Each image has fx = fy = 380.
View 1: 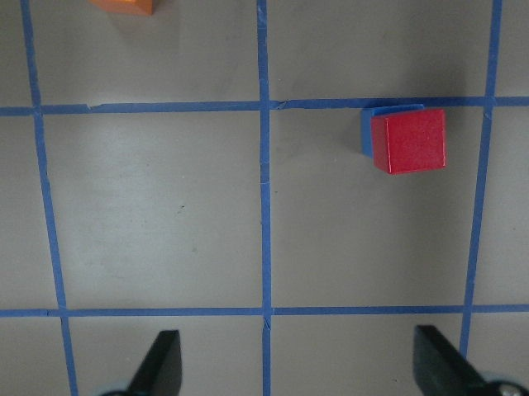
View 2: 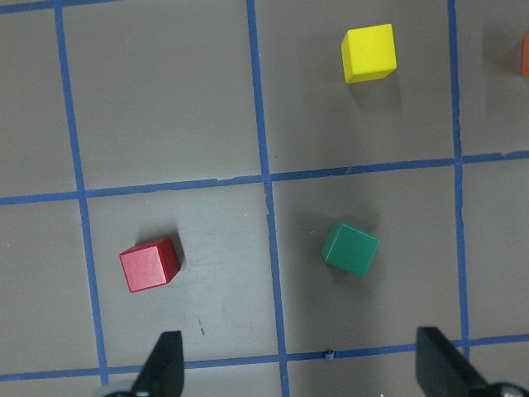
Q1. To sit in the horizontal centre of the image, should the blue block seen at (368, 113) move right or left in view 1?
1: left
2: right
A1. 1

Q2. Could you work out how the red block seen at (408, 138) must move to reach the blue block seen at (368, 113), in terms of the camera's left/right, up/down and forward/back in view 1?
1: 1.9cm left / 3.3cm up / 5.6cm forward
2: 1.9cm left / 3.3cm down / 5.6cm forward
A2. 1

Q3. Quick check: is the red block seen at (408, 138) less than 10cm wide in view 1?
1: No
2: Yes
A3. 2

